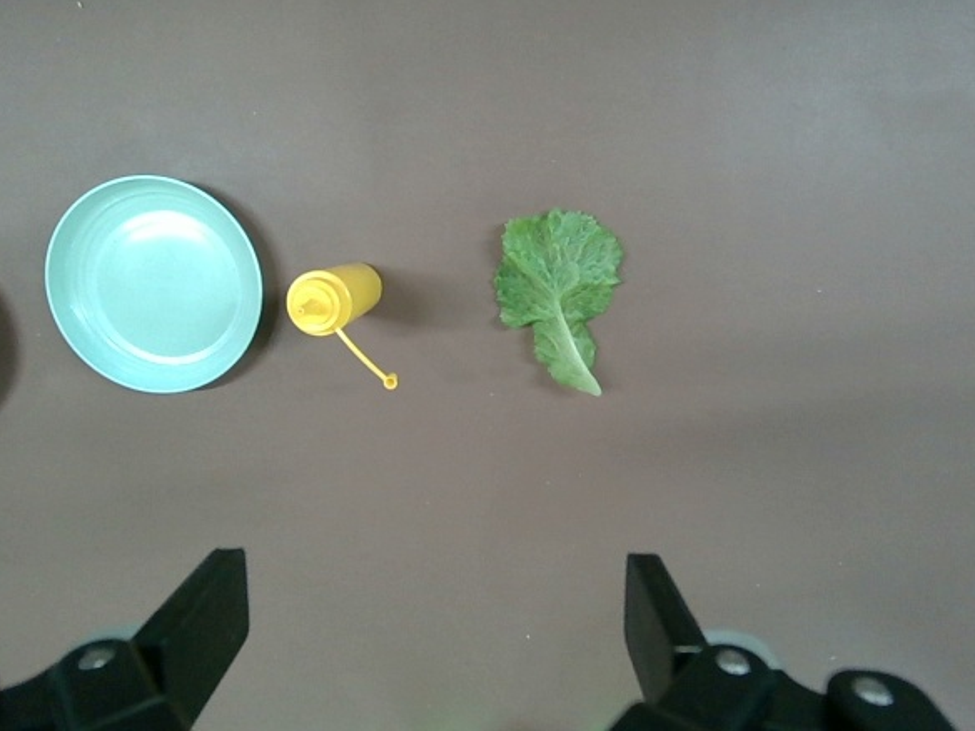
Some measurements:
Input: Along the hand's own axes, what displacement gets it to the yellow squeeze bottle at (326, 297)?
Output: 98 mm left, 50 mm up, 302 mm forward
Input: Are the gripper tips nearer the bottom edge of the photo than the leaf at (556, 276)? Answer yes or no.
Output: yes
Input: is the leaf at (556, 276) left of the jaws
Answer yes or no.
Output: no
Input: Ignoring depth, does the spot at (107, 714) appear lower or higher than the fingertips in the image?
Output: lower
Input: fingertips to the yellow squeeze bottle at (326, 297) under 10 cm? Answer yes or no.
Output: no
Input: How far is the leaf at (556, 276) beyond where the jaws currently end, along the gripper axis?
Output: about 430 mm
